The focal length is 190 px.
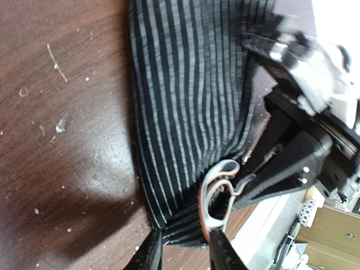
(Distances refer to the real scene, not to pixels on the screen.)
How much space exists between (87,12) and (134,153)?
0.07 metres

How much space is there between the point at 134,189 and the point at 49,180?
47 mm

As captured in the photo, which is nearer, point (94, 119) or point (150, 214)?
point (94, 119)

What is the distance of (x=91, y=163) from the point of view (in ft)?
0.27

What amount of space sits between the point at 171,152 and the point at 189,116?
22 mm

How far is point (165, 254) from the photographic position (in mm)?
131

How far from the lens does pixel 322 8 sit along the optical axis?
0.34m

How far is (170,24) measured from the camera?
3.14 inches

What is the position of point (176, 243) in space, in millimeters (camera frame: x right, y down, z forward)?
(-6, 67, 110)

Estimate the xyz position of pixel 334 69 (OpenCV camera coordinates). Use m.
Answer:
(0.071, -0.034, 0.066)

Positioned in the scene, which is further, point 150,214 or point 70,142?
point 150,214

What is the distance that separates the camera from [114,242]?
0.10m

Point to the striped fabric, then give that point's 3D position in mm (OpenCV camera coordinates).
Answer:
[185, 101], at (0, -21, 99)

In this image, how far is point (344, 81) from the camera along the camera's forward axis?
0.226ft

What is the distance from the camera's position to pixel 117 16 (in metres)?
0.07

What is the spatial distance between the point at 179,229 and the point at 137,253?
4.5 centimetres

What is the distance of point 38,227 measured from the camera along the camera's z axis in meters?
0.07
